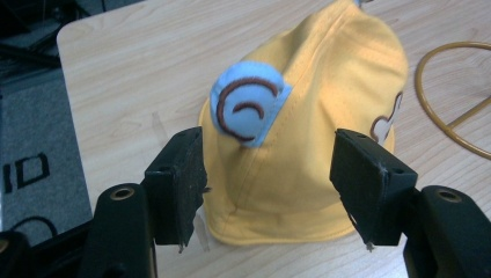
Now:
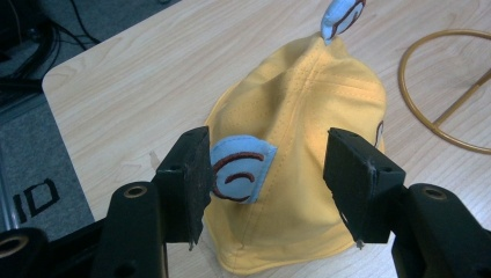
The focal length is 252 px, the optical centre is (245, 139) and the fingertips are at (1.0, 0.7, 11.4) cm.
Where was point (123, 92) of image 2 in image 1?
[137, 53]
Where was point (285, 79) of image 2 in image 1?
[309, 21]
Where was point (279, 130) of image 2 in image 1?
[296, 70]
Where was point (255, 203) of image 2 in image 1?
[259, 148]
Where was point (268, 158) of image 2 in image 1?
[281, 96]
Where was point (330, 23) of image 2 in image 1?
out of view
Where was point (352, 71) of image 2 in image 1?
[377, 33]
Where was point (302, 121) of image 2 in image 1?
[320, 74]
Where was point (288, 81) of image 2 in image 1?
[312, 22]
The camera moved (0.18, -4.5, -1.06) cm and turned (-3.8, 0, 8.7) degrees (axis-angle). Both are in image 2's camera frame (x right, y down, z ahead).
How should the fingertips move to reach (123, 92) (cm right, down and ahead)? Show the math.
Match in image 1: (137, 53)
Lens distortion: small
Without the rotation = (137, 53) rotated by (3.8, 0, -8.7) degrees = (121, 52)
Shift in y = 52 - 92 = -40 px
Pixels from centre = 52 - 139 = -87 px
Depth = (focal length · move down - pixels from centre · move ahead) / shift = (252 · (-4.5) - (-87) · (-1.06)) / (-40) = (-1134 - 92.22) / (-40) = -1226.22 / (-40) = 30.7 cm
Right of the camera ≈ -15.0 cm
Down from the camera ≈ -5.8 cm
Offset = (right, down, depth) - fingertips = (-15.0, -5.8, 30.7) - (1.0, 0.7, 11.4) = (-16.0, -6.5, 19.3) cm
Between the fingers? no
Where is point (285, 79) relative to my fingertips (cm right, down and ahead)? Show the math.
Match in image 1: (309, 21)
Lens distortion: small
Without the rotation = (309, 21) rotated by (3.8, 0, -8.7) degrees = (291, -9)
Shift in y = -9 - 79 = -88 px
Pixels from centre = -9 - 139 = -148 px
Depth = (focal length · move down - pixels from centre · move ahead) / shift = (252 · (-4.5) - (-148) · (-1.06)) / (-88) = (-1134 - 156.88) / (-88) = -1290.88 / (-88) = 14.7 cm
Right of the camera = (x - centre x) · depth / focal length = (285 - 245) · 14.7 / 252 = 2.3 cm
Down from the camera = (y - centre y) · depth / focal length = (79 - 139) · 14.7 / 252 = -3.5 cm
Offset = (right, down, depth) - fingertips = (2.3, -3.5, 14.7) - (1.0, 0.7, 11.4) = (1.3, -4.2, 3.3) cm
Between the fingers? no
